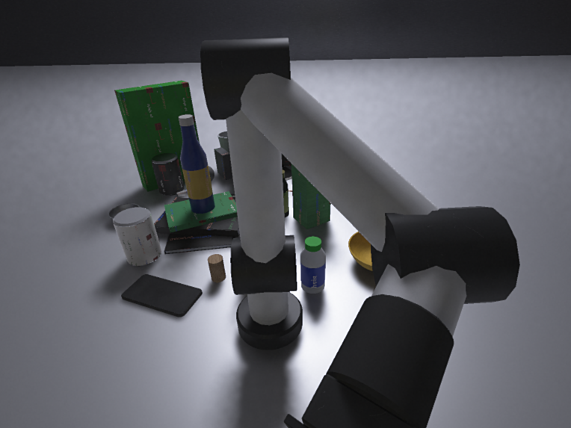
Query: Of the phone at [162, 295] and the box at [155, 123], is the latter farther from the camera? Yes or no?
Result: yes
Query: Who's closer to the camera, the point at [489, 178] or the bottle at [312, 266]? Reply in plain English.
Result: That would be the bottle at [312, 266].
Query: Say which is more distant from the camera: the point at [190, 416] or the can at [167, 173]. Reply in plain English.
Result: Probably the can at [167, 173].
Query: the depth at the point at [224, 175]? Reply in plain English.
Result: 42.7 inches.
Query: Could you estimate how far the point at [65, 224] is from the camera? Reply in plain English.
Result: Roughly 35.1 inches.
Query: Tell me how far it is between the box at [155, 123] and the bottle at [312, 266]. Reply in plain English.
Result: I get 26.1 inches.
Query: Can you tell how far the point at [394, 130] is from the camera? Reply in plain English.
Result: Its depth is about 57.4 inches.
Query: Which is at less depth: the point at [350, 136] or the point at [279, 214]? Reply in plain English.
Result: The point at [350, 136], I think.
